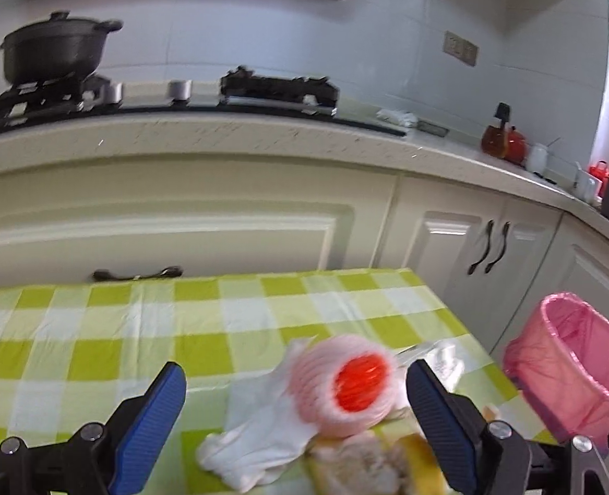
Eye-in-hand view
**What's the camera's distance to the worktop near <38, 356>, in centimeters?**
23.3

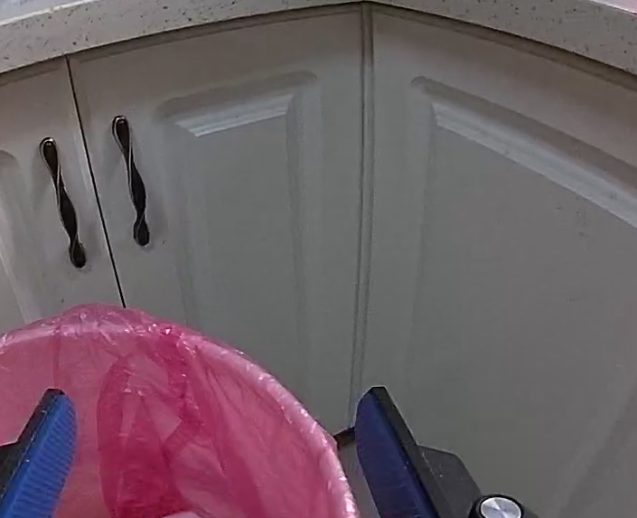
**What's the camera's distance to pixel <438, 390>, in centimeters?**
66.2

